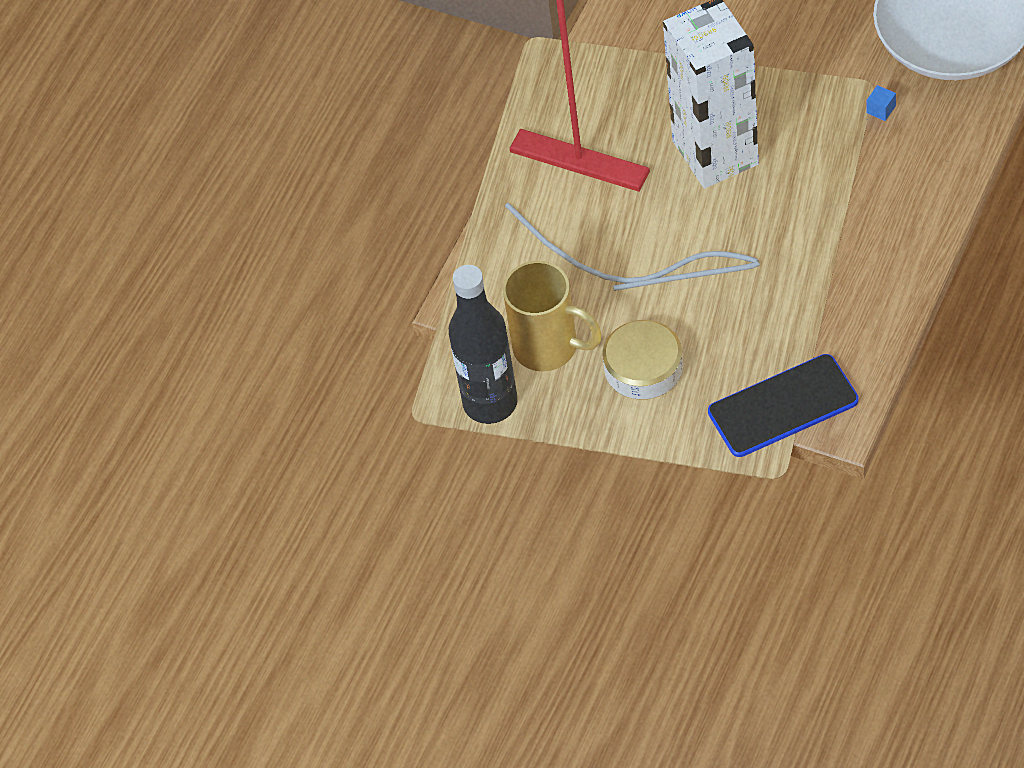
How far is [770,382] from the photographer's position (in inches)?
127.78

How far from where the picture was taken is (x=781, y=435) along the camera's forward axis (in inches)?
126.32

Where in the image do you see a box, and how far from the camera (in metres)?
[711, 92], 3.272 metres

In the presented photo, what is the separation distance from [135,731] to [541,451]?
64.9 centimetres

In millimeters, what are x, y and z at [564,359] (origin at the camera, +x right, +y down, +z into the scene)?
(57, -26, 3285)

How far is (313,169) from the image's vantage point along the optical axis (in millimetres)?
4334

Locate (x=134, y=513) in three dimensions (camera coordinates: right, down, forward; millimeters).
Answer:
(-502, 172, 4045)

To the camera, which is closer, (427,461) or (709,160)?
(709,160)

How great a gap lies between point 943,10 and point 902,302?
409mm

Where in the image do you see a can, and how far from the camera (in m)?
[642, 359], 3.245 m

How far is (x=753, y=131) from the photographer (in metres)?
3.361

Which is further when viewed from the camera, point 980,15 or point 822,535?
point 822,535

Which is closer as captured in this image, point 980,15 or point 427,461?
point 980,15

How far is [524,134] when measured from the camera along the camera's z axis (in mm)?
3455

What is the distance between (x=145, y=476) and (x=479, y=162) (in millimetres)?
668

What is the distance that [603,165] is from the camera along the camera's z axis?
3420mm

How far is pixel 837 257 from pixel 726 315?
143 millimetres

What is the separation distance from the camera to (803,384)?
10.631 ft

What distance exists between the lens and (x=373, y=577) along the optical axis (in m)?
3.957
